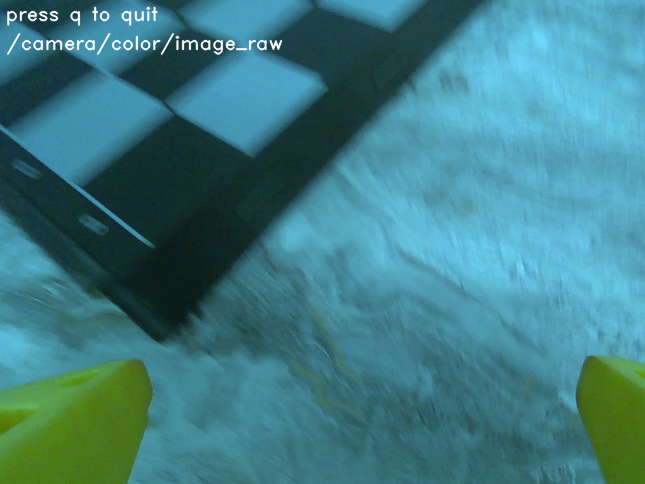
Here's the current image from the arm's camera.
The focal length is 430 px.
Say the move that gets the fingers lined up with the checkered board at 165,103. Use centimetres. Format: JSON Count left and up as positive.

{"left_cm": 7, "up_cm": 4}

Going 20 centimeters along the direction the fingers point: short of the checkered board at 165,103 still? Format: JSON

{"answer": false}

